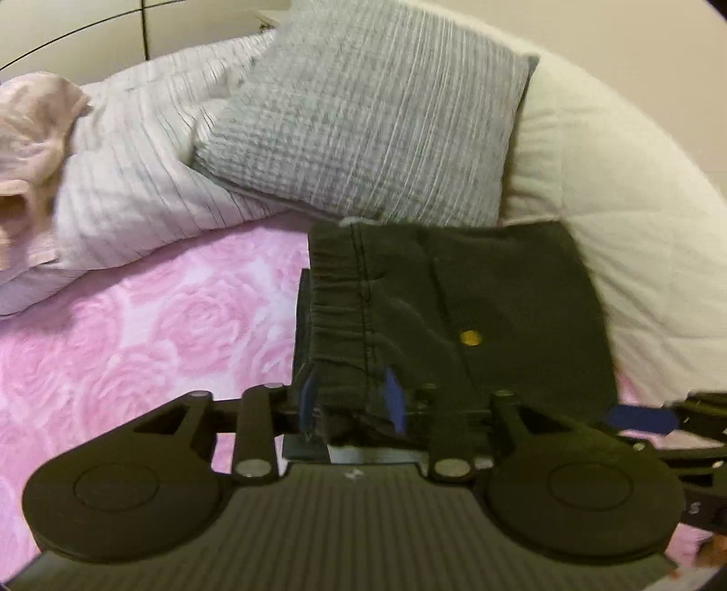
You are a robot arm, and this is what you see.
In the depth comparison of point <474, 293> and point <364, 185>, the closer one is point <474, 293>.
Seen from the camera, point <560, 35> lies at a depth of 360 millimetres.
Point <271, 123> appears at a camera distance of 343 millimetres.
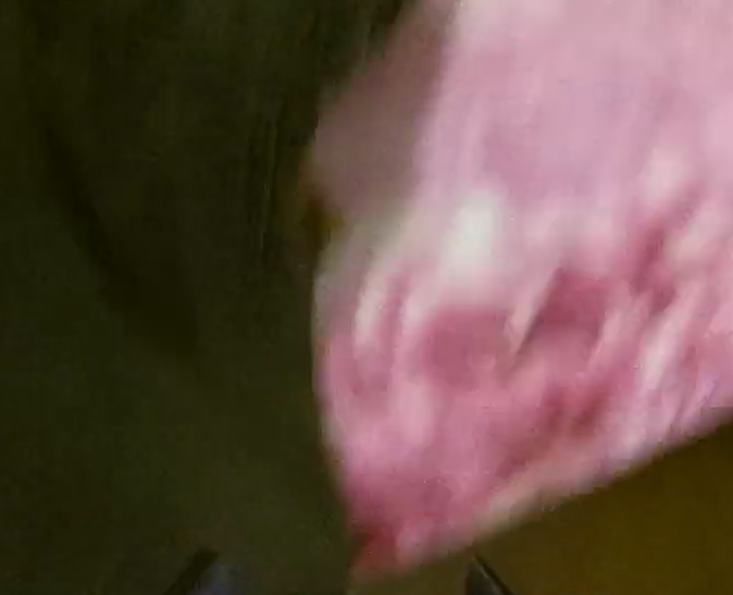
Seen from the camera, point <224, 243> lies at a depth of 250 millimetres.
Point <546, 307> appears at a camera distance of 277 millimetres.
